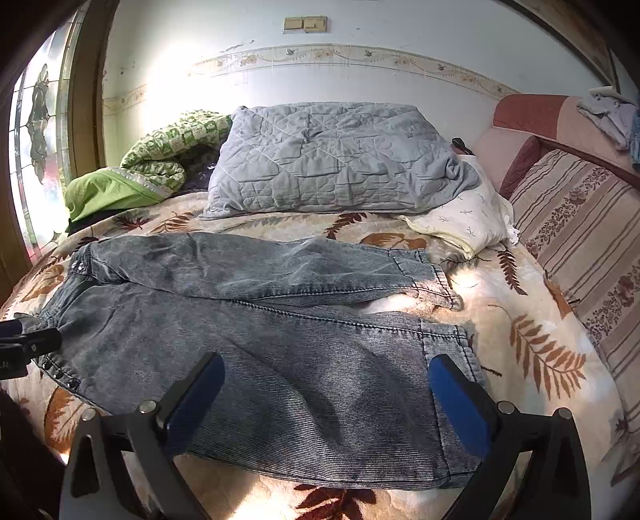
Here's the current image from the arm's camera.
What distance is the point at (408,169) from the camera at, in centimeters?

46.2 cm.

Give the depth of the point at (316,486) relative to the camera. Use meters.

0.126 m.

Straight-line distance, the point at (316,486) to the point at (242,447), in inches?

2.3 in.

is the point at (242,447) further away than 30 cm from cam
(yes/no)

No.

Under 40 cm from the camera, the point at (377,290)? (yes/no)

Yes.

